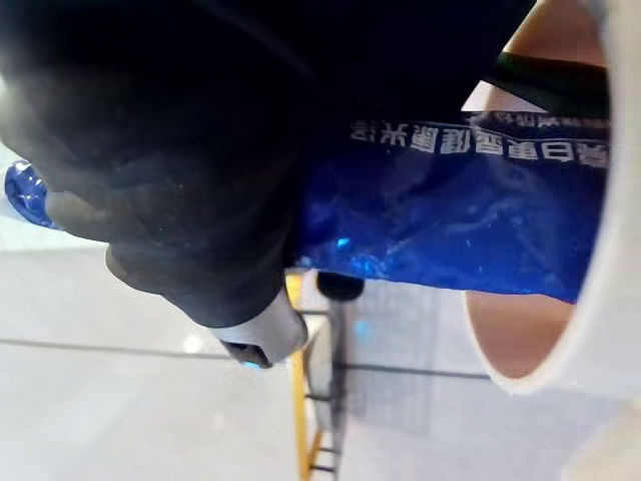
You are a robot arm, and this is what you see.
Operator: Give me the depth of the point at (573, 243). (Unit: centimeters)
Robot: around 7 cm
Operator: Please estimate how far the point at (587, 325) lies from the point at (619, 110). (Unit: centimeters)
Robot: around 5 cm
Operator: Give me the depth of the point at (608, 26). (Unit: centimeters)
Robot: around 7 cm
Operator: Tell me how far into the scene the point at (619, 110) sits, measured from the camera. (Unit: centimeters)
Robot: around 6 cm
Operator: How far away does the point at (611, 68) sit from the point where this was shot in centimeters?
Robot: around 7 cm
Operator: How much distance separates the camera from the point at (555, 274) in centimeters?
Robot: around 7 cm
